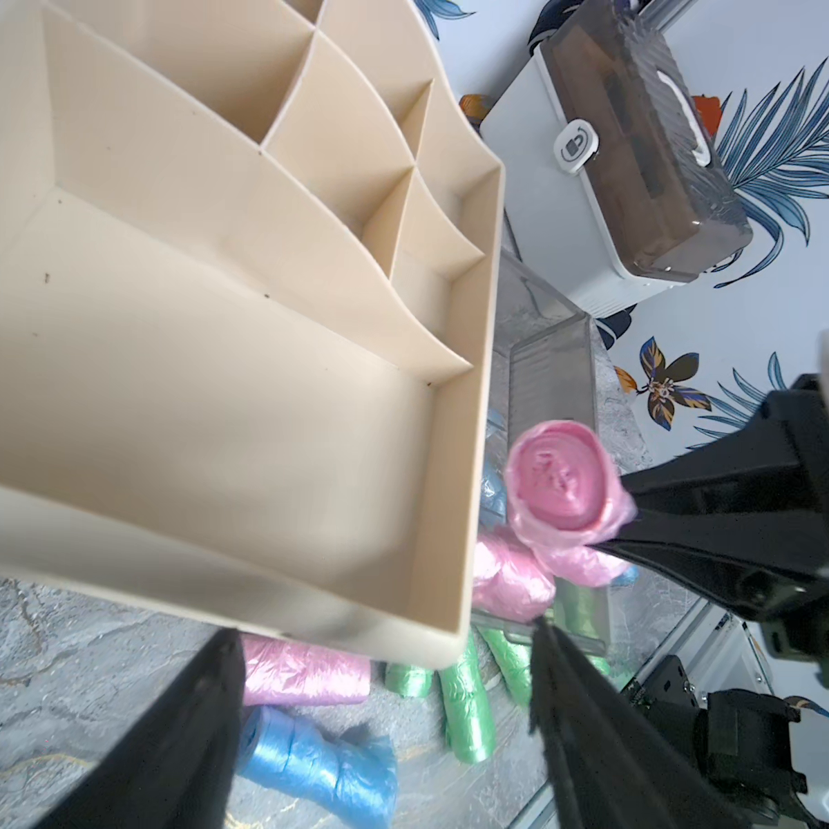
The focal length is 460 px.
If this photo were mirrored left to right, would the part of the organizer at (119,240) end up on the right half?
Yes.
Which side edge of the image is the organizer at (119,240) close to, left or right?
Left.
